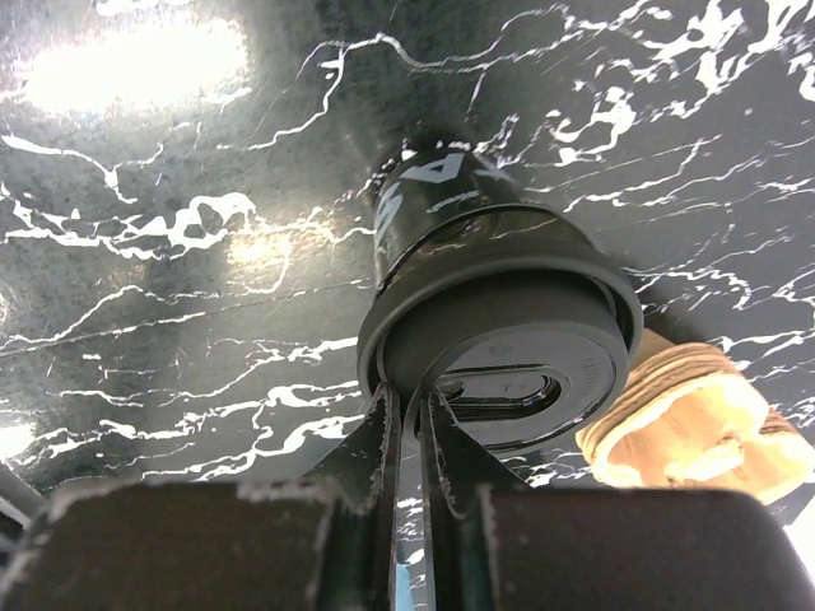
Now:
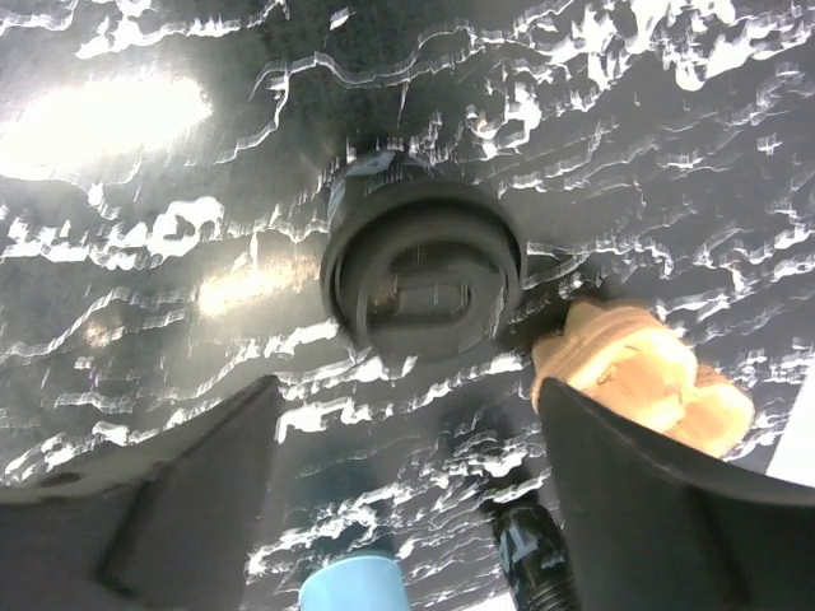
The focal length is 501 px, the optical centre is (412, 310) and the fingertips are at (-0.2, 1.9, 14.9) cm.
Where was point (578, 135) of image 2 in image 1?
[672, 144]
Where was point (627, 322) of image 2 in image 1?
[697, 363]
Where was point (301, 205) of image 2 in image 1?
[345, 201]
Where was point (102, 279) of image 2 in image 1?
[117, 267]
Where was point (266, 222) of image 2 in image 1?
[304, 217]
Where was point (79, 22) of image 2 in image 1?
out of view
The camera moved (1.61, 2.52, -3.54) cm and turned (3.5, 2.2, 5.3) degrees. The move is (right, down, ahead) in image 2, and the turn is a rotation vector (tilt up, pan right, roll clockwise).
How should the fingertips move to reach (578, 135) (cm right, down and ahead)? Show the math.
Same point in image 1: (672, 144)
Lens distortion: small
Without the rotation = (672, 144) rotated by (-3.5, -2.2, -5.3) degrees = (629, 159)
Disparity in x = 629 − 578 = 51 px
Pixels from centre = 629 − 412 = 217 px
Depth = (focal length × move right − pixels from centre × move ahead) ÷ disparity = (501 × 1.61 − 217 × (-3.54)) ÷ 51 = (806.61 − (-768.18)) ÷ 51 = 1574.79 ÷ 51 = 30.9 cm
Right of the camera ≈ 10.4 cm
Down from the camera ≈ -11.0 cm
From the fingertips = (right, down, depth) − fingertips = (10.4, -11.0, 30.9) − (-0.2, 1.9, 14.9) = (10.6, -12.9, 16.0) cm
If I closed now, would that point be between the fingertips? no
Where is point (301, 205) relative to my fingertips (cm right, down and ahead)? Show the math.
Same point in image 1: (345, 201)
Lens distortion: small
Without the rotation = (345, 201) rotated by (-3.5, -2.2, -5.3) degrees = (318, 240)
Disparity in y = 240 − 205 = 35 px
Pixels from centre = 240 − 310 = -70 px
Depth = (focal length × move down − pixels from centre × move ahead) ÷ disparity = (501 × 2.52 − (-70) × (-3.54)) ÷ 35 = (1262.52 − 247.8) ÷ 35 = 1014.72 ÷ 35 = 29.0 cm
Right of the camera = (x − centre x) × depth ÷ focal length = (301 − 412) × 29.0 ÷ 501 = -6.4 cm
Down from the camera = (y − centre y) × depth ÷ focal length = (205 − 310) × 29.0 ÷ 501 = -6.1 cm
From the fingertips = (right, down, depth) − fingertips = (-6.4, -6.1, 29.0) − (-0.2, 1.9, 14.9) = (-6.2, -8.0, 14.1) cm
If I closed now, would that point be between the fingertips? no
